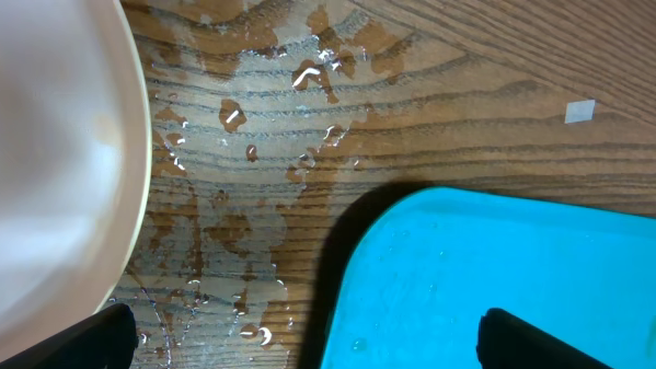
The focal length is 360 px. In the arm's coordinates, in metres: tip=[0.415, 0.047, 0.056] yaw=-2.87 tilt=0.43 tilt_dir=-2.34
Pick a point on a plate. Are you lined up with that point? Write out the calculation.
Plate: at (31, 164)
Spot straight below the gripper: (248, 239)
Error right in the picture ≈ -0.074 m
Error up in the picture ≈ 0.037 m
Picture right, in the arm's axes = (cos(yaw), sin(yaw)) = (cos(-2.87), sin(-2.87)) = (-0.963, -0.268)
Picture up, in the arm's axes = (-sin(yaw), cos(yaw)) = (0.268, -0.963)
Move = error right · picture right + error up · picture up = -0.074 · (-0.963, -0.268) + 0.037 · (0.268, -0.963) = (0.081, -0.016) m
Goal = tip + move = (0.415, 0.047) + (0.081, -0.016) = (0.496, 0.031) m
Distance to move = √(0.081² + (-0.016)²) = 0.083 m
Lined up (within 0.02 m)? 0.083 ≥ 0.02, so no
